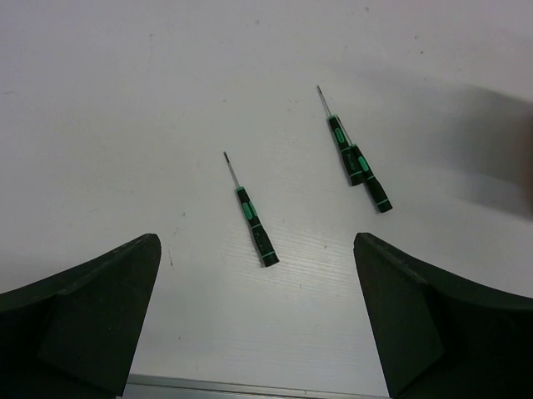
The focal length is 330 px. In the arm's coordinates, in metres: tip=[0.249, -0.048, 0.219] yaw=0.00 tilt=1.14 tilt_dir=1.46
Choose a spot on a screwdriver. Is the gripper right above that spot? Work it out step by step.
Screwdriver: pixel (381, 201)
Where the gripper would land: (219, 266)
Gap right in the image ≈ 0.201 m
Gap up in the image ≈ 0.081 m
Image right, in the arm's axes = (cos(yaw), sin(yaw)) = (cos(0.00), sin(0.00)) = (1.000, 0.000)
Image up, in the arm's axes = (-sin(yaw), cos(yaw)) = (0.000, 1.000)
Move = gap right × image right + gap up × image up = 0.201 × (1.000, 0.000) + 0.081 × (0.000, 1.000) = (0.201, 0.081) m
Target = tip + move = (0.249, -0.048) + (0.201, 0.081) = (0.450, 0.033) m
Length of the move = √(0.201² + 0.081²) = 0.217 m
Lined up (within 0.02 m)? 0.217 ≥ 0.02, so no
